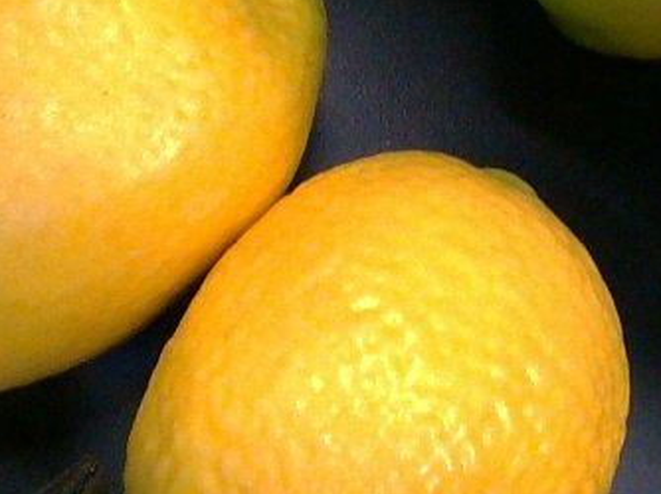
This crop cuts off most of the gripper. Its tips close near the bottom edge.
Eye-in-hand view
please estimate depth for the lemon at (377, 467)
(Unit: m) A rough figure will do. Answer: The depth is 0.08 m.
